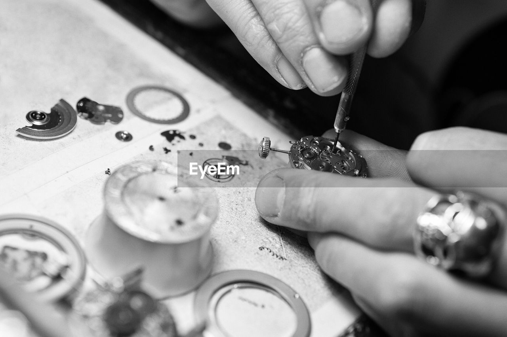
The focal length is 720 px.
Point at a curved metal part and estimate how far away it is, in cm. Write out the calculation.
Location: (155, 120)
Edges: (126, 97), (189, 112)
Apparent span = sqrt((189 - 126)^2 + (112 - 97)^2) = 65 px
Physical span: about 2.4 cm
Distance from the camera = focal length * physical span / apparent span = 720 * 2.4 / 65 = 26.6 cm
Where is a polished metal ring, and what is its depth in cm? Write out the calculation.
Location: (460, 233)
Edges: (414, 230), (501, 235)
Apparent span = sqrt((501 - 414)^2 + (235 - 230)^2) = 87 px
Physical span: about 2.3 cm
Distance from the camera = focal length * physical span / apparent span = 720 * 2.3 / 87 = 19.0 cm
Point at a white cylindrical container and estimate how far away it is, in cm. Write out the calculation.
Location: (154, 228)
Edges: (117, 169), (190, 289)
Apparent span = sqrt((190 - 117)^2 + (289 - 169)^2) = 140 px
Physical span: about 4.0 cm
Distance from the camera = focal length * physical span / apparent span = 720 * 4.0 / 140 = 20.6 cm
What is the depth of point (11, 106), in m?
0.253
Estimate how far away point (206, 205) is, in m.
0.211
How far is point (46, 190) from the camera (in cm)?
23.0
